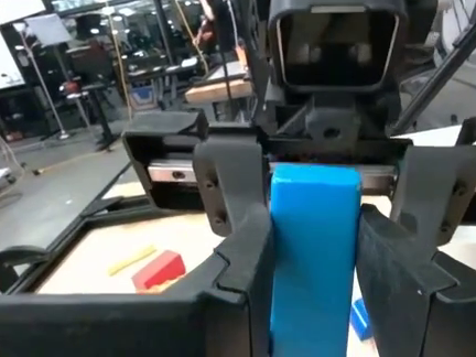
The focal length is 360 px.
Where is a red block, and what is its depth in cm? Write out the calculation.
Position in the image: (163, 269)
Edges: (134, 282), (181, 259)
Size in pixels = √((181 - 134)² + (282 - 259)²) = 52 px
Real size ≈ 6.3 cm
Depth = focal length × real size / size in pixels = 360 × 6.3 / 52 = 43.6 cm
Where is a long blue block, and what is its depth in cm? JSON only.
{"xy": [315, 191], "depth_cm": 9.5}
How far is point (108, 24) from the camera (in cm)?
426.0
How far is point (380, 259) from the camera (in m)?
0.079
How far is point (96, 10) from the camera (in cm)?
425.8
